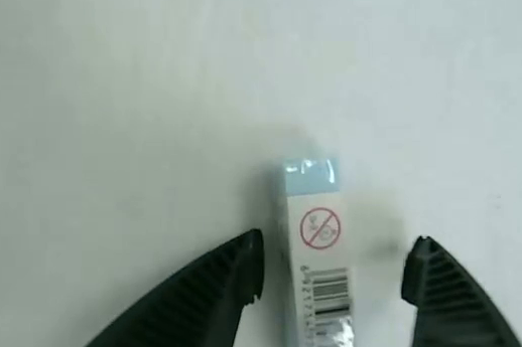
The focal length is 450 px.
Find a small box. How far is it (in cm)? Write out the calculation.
Location: (313, 229)
Edge pixels: (288, 280), (351, 277)
Size in pixels = sqrt((351 - 288)^2 + (280 - 277)^2) = 63 px
Actual size ≈ 1.8 cm
Distance from the camera = focal length * actual size / size in pixels = 450 * 1.8 / 63 = 12.9 cm
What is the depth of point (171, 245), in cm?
14.3
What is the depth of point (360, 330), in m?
0.158
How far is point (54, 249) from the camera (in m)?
0.137
